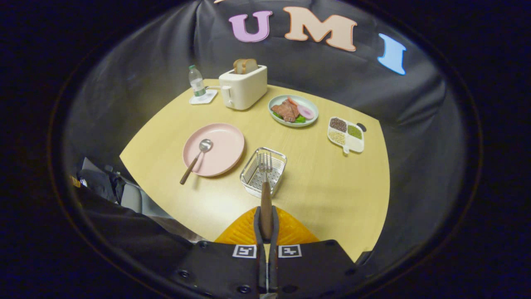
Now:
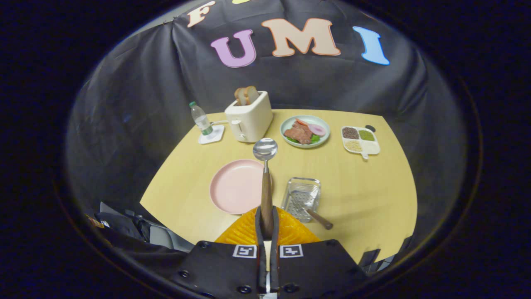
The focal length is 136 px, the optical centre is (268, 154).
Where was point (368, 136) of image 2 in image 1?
[355, 133]
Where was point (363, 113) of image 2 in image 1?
[359, 111]
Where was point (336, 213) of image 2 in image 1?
[299, 198]
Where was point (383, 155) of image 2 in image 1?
[365, 156]
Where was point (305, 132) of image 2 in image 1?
[292, 111]
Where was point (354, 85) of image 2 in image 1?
[359, 82]
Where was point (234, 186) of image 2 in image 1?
[207, 149]
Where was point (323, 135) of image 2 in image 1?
[310, 118]
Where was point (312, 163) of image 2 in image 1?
[289, 143]
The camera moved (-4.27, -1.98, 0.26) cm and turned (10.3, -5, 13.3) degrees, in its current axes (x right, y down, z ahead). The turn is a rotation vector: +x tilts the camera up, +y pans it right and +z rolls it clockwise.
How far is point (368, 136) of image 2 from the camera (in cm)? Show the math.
Same point in image 1: (355, 133)
Lens distortion: too large to triangulate
Depth by eye ≈ 44.5 cm
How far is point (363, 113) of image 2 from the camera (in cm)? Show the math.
Same point in image 1: (359, 111)
Lens distortion: too large to triangulate
Depth by eye ≈ 60.7 cm
